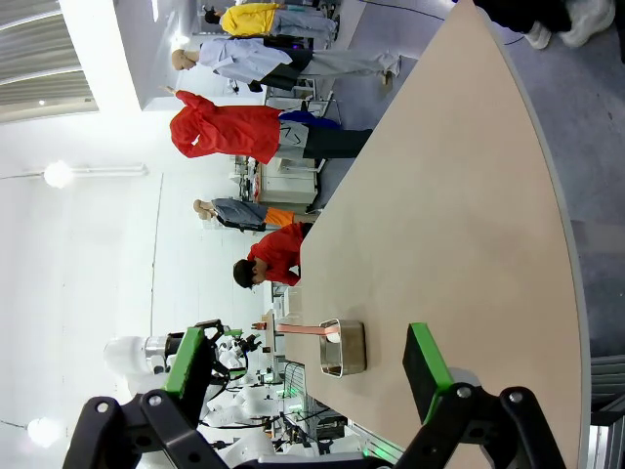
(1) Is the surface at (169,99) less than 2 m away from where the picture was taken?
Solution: No
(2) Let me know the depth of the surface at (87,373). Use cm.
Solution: 379.1 cm
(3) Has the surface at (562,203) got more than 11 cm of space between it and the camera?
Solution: Yes
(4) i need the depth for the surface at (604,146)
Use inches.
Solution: 34.7 in
